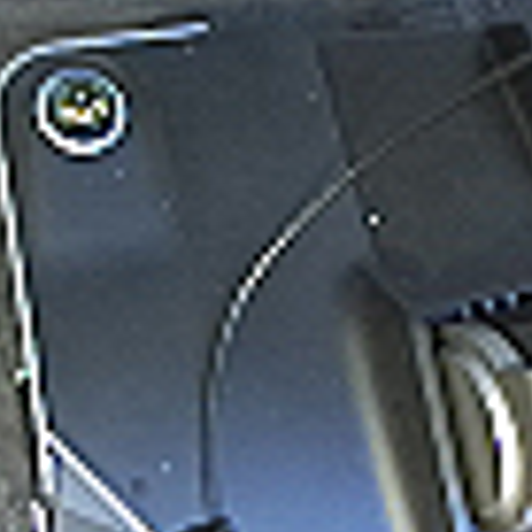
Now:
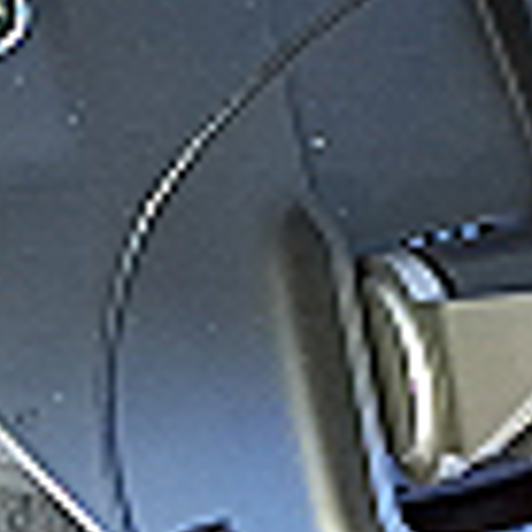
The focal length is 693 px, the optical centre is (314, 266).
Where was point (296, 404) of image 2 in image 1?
[380, 464]
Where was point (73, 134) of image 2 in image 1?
[167, 222]
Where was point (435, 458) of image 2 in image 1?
[520, 511]
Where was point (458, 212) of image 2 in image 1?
[501, 281]
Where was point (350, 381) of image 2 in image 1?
[427, 433]
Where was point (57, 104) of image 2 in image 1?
[153, 194]
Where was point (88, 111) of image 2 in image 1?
[180, 201]
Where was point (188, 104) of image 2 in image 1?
[268, 190]
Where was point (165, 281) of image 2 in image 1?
[256, 353]
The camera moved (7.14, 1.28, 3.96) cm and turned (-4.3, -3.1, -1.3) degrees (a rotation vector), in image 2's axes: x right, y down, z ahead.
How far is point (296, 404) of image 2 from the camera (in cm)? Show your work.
Match in image 1: (380, 464)
Lens distortion: small
With the camera's turn undone = (380, 464) rotated by (4.3, 3.1, 1.3) degrees = (413, 412)
Shift in x = 413 − 296 = 117 px
Pixels from centre = 413 − 314 = 99 px
Depth = (focal length × move right − pixels from centre × move ahead) / shift = (693 × 7.14 − 99 × 3.96) / 117 = (4948.02 − 392.04) / 117 = 4555.98 / 117 = 38.9 cm
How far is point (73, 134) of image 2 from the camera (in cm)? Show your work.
Match in image 1: (167, 222)
Lens distortion: small
With the camera's turn undone = (167, 222) rotated by (4.3, 3.1, 1.3) degrees = (206, 167)
Shift in x = 206 − 73 = 133 px
Pixels from centre = 206 − 314 = -108 px
Depth = (focal length × move right − pixels from centre × move ahead) / shift = (693 × 7.14 − (-108) × 3.96) / 133 = (4948.02 − (-427.68)) / 133 = 5375.7 / 133 = 40.4 cm
